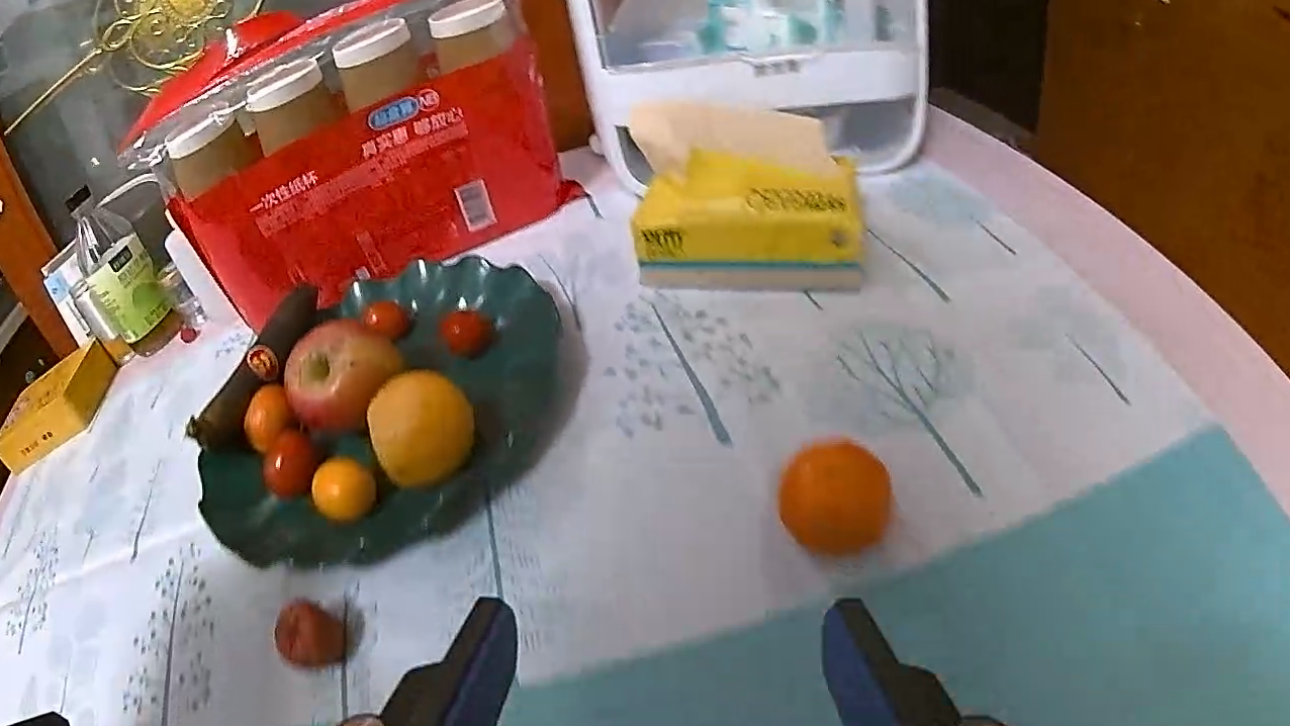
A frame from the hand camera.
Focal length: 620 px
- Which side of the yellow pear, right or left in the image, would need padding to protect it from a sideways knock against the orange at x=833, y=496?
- Right.
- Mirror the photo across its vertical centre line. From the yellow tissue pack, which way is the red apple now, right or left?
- Right.
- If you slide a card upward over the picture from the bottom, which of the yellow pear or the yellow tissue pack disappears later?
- The yellow tissue pack.
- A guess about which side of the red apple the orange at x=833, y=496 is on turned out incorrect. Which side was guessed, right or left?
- Left.
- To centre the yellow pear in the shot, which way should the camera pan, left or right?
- Left.
